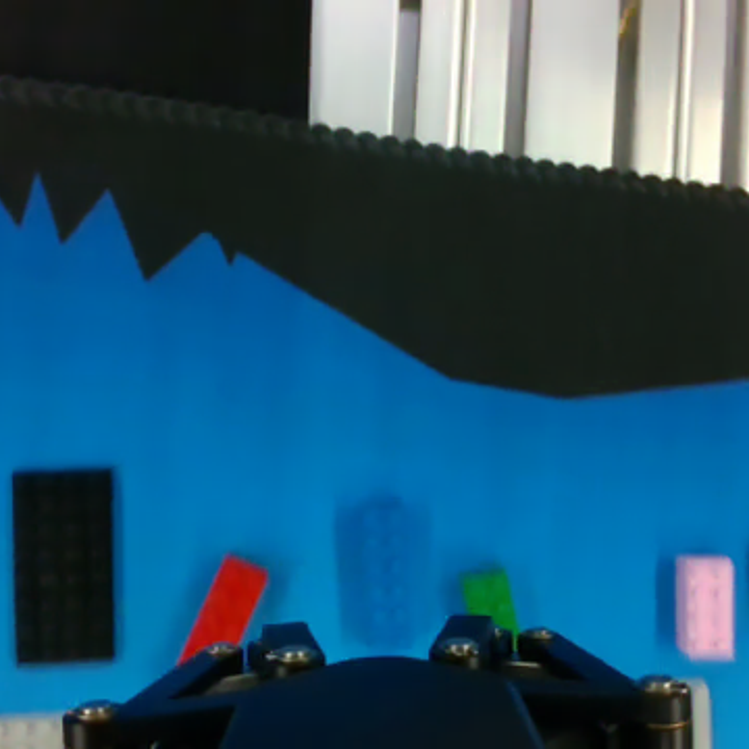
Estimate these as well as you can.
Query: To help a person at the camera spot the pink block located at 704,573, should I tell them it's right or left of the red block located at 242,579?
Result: right
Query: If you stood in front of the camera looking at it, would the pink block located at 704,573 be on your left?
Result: yes
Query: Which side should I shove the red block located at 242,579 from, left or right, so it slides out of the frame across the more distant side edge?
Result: left
